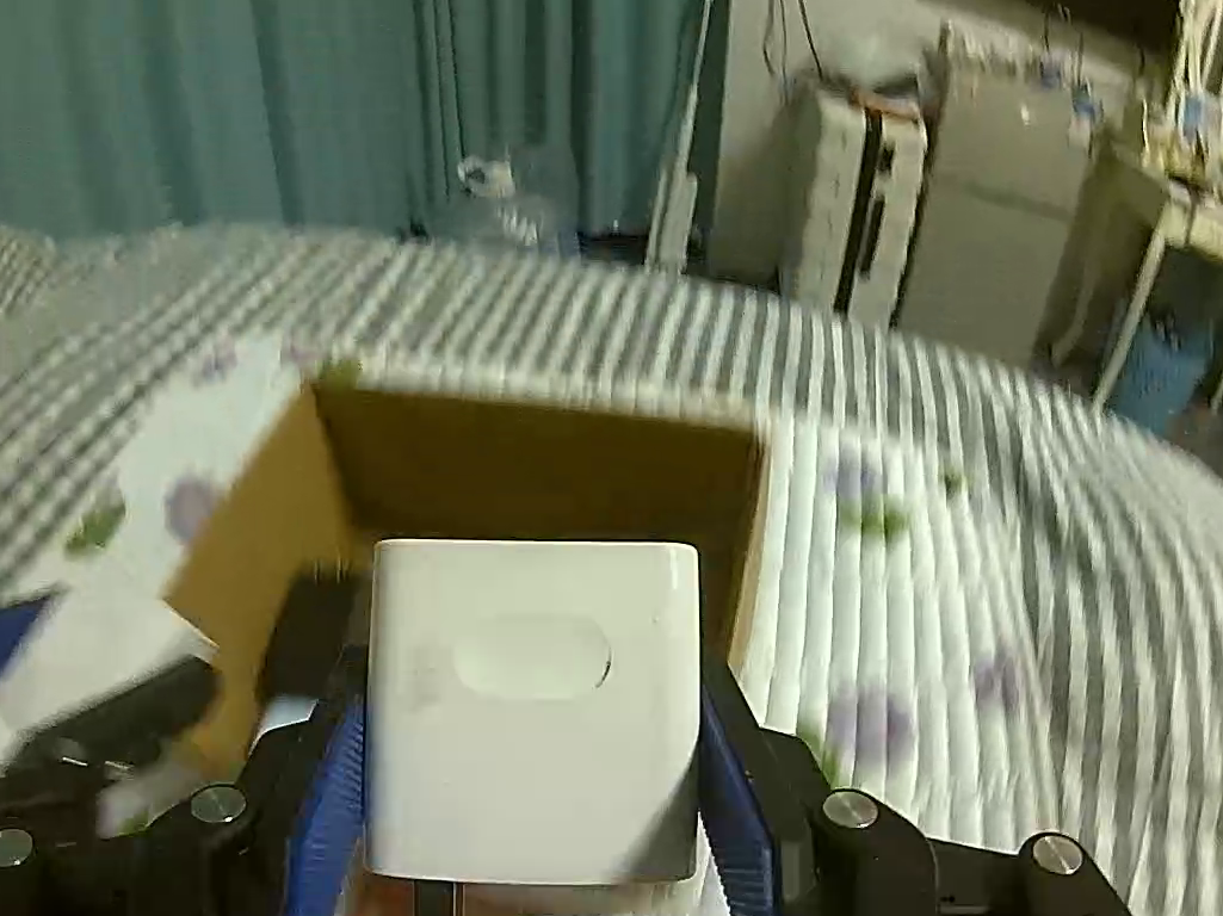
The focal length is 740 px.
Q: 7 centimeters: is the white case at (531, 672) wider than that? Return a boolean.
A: False
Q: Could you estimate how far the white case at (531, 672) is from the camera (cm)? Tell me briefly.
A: 9.9 centimeters or so.
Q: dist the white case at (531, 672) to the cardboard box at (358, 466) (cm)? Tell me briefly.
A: Looks like 30.7 centimeters.
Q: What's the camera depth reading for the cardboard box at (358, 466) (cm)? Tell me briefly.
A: 39.0 centimeters or so.
